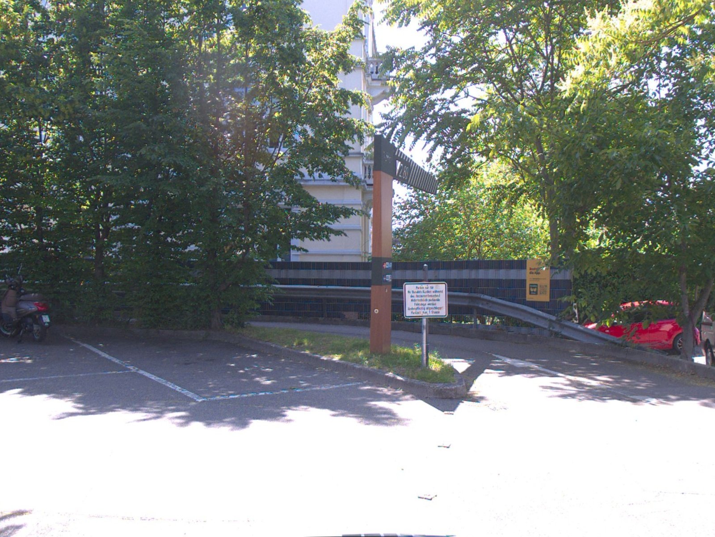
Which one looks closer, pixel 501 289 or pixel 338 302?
pixel 501 289

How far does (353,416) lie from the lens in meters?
7.78

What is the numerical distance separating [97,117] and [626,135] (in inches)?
356

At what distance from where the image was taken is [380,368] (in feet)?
33.0

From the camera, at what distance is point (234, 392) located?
9054 mm

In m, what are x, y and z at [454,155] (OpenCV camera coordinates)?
(2.54, -2.84, 18.93)

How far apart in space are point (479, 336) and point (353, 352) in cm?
491

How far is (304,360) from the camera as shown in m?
11.4

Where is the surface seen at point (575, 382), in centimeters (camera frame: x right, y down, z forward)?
(300, 149, 992)

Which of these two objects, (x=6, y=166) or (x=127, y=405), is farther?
(x=6, y=166)

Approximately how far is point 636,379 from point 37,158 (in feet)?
34.7

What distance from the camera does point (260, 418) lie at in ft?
24.9

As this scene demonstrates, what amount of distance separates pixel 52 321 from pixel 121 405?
5.63 metres

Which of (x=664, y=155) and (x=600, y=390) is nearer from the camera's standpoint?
(x=600, y=390)

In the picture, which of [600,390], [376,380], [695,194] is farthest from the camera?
[695,194]

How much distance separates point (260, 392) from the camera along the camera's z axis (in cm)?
909

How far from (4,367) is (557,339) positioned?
31.4ft

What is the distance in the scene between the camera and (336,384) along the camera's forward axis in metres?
9.71

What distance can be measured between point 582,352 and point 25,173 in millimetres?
11295

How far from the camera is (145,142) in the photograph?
43.3 ft

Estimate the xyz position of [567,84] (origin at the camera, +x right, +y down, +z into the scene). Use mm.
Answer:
(2395, -1997, 8195)

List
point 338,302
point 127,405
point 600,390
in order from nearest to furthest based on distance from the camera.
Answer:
point 127,405 < point 600,390 < point 338,302

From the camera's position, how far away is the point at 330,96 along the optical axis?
45.0 ft
